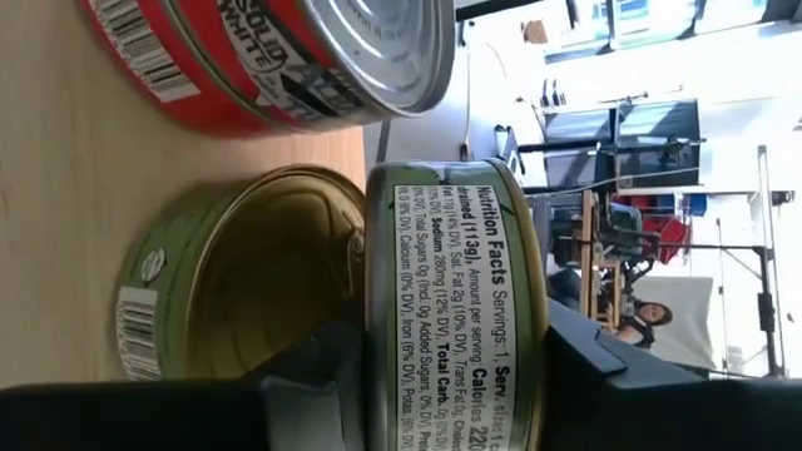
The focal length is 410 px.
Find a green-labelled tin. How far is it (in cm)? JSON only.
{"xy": [458, 321], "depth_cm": 7.4}
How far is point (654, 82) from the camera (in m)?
3.704
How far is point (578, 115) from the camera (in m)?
3.671
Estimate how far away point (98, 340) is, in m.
0.098
